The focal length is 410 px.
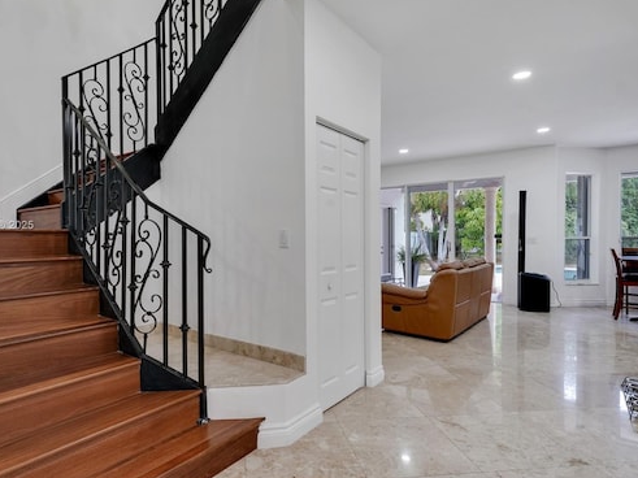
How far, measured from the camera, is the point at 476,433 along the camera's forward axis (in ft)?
8.63

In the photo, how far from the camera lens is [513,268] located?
24.0ft

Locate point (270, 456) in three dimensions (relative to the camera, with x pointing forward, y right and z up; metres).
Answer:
(2.28, -0.27, -1.20)

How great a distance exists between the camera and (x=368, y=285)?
3.24 meters

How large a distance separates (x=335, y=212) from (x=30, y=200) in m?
3.08

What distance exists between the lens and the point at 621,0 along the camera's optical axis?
2.73 metres

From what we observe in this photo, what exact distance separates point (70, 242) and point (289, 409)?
1.81 m

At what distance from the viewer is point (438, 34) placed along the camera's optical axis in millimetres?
3095

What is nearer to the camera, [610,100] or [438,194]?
[610,100]

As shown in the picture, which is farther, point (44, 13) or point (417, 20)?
point (44, 13)

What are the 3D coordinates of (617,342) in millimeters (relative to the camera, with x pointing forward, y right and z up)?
(4924, 3308, -1145)

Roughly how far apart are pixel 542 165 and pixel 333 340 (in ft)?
19.2

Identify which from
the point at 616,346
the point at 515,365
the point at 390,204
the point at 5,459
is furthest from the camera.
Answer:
the point at 390,204

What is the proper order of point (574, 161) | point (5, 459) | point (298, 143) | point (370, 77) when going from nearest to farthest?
point (5, 459) < point (298, 143) < point (370, 77) < point (574, 161)

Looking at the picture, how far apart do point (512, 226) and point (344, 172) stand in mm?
5327

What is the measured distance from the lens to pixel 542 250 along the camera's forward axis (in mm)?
7187

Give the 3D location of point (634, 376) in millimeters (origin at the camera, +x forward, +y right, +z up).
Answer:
(3782, 2669, -1162)

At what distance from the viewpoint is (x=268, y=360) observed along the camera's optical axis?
9.17ft

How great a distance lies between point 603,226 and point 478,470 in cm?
658

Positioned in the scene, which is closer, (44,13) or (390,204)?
(44,13)

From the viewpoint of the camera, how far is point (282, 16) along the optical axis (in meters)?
2.59

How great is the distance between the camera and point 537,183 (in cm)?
713

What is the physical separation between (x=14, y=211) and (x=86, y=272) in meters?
1.90
